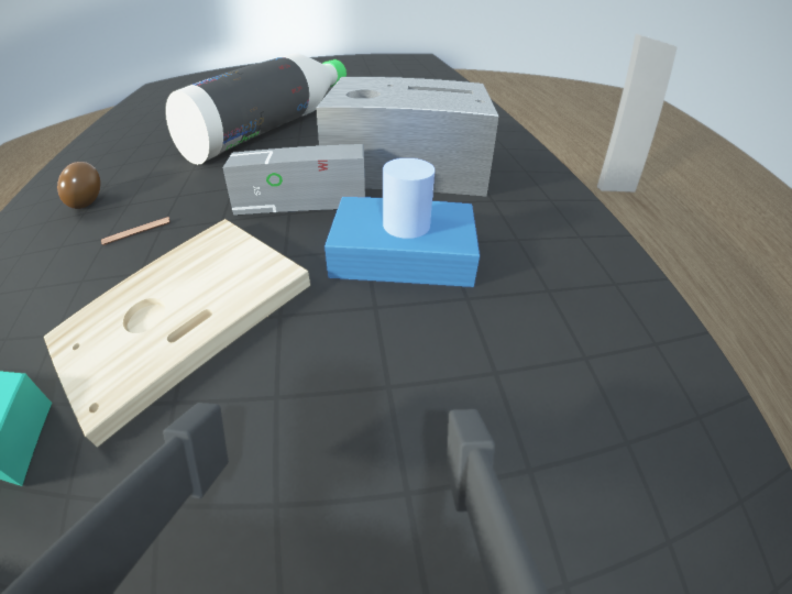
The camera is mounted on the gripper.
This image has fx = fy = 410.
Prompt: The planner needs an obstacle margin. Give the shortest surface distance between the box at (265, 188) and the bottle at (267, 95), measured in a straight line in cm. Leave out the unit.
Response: 6.4

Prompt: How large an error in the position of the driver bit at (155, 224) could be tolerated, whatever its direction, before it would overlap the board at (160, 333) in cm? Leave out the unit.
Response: 4.6

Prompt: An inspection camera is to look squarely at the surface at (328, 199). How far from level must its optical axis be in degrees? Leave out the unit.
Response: 0

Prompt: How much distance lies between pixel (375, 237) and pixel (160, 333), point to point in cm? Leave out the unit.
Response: 11.4

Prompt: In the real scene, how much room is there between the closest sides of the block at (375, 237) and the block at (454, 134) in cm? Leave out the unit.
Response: 4.8

